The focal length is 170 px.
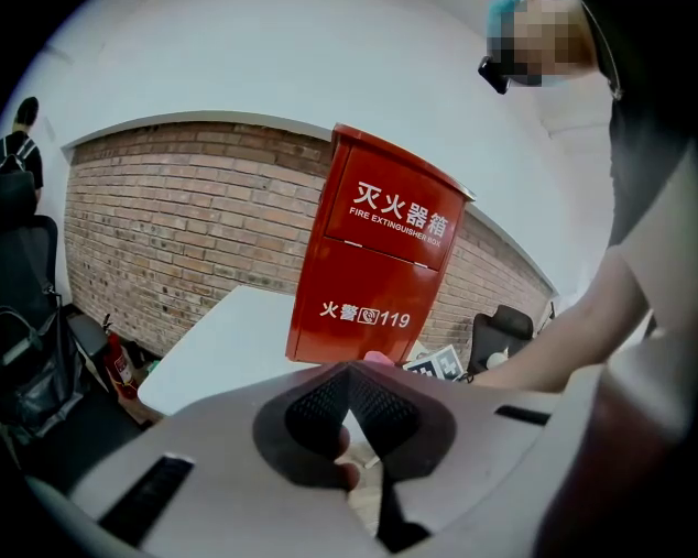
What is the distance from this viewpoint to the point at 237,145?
1.682 feet

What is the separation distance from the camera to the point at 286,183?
61.3cm

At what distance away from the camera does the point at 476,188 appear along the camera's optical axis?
25.85 inches

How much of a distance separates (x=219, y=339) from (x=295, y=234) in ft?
1.613

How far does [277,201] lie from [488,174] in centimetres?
106.1

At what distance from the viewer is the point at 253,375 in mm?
301

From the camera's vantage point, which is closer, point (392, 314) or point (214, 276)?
point (392, 314)

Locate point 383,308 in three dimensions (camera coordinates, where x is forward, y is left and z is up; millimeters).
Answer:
(376, -80, -69)

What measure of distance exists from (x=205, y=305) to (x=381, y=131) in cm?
110.0

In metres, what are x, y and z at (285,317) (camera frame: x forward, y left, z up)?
(0.564, 0.226, -0.138)

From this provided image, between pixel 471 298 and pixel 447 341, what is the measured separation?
1.197 feet

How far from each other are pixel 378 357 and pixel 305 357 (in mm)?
179

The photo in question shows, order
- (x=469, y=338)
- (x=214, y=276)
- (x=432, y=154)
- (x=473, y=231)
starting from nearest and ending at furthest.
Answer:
(x=432, y=154) < (x=214, y=276) < (x=473, y=231) < (x=469, y=338)

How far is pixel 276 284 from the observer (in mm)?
725

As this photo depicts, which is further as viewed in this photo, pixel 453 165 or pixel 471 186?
pixel 471 186

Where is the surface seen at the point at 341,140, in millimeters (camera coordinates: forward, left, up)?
(263, 13, 265)

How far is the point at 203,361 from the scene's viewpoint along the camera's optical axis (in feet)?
0.895

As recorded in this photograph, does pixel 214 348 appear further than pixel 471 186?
No

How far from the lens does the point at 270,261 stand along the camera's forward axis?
27.20 inches

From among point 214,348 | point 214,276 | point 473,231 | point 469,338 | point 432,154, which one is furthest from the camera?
point 469,338

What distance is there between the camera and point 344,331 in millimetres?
373

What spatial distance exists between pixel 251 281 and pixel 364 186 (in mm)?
647

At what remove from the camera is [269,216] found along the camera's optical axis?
637 mm
